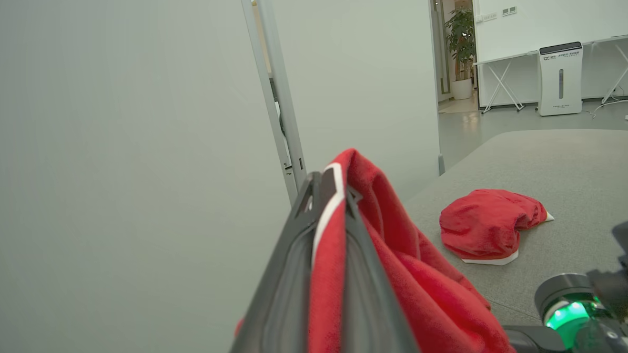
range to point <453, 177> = 72 centimetres
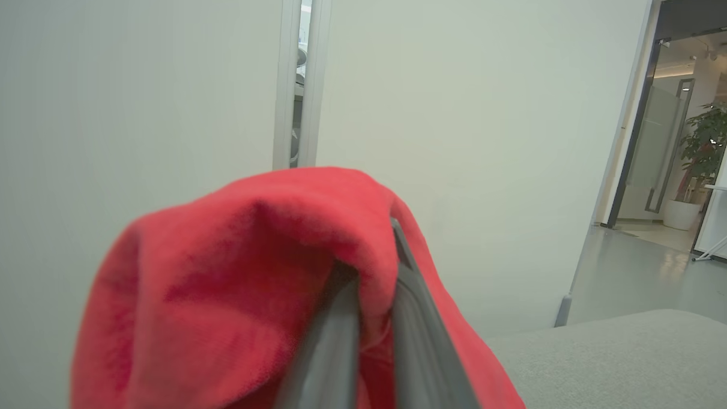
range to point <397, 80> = 58 centimetres
